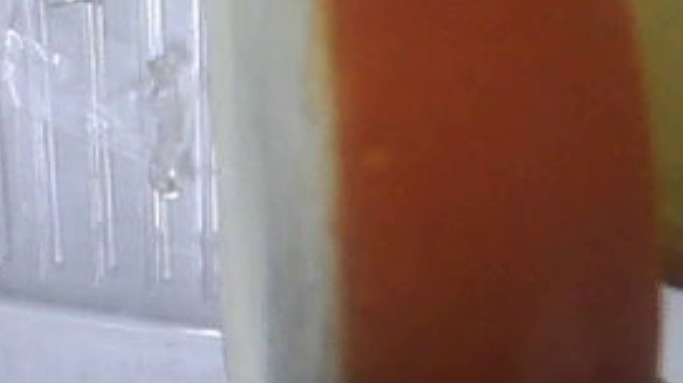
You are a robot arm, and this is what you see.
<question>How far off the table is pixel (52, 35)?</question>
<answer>0 mm</answer>
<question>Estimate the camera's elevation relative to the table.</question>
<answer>198 mm</answer>
